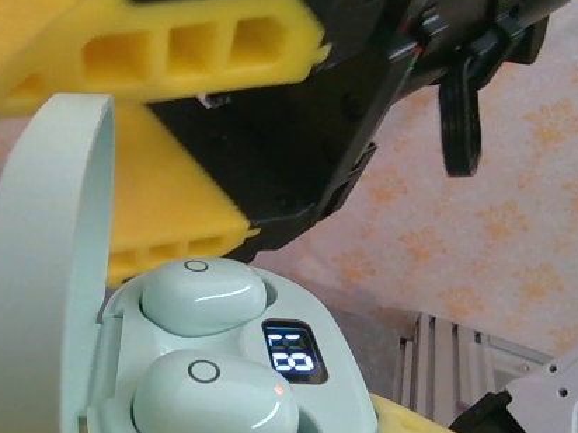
Euclidean the small lit display near 291,352–the lid near 37,303 - 0.042 m
Euclidean point 566,304–point 155,219 - 0.690 m
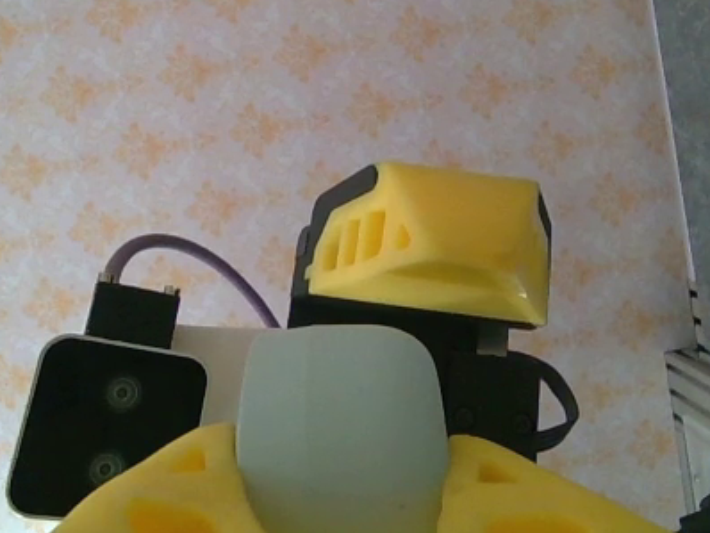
Euclidean point 434,123–the pale case near 332,442 - 0.681 m
Euclidean point 122,79–point 63,309 - 0.250 m
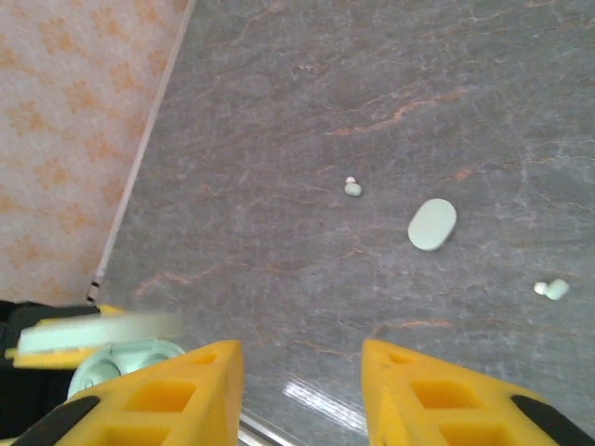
Euclidean point 51,375–the oval case near 432,224 - 0.351 m
Euclidean point 157,117–point 60,218 - 0.255 m
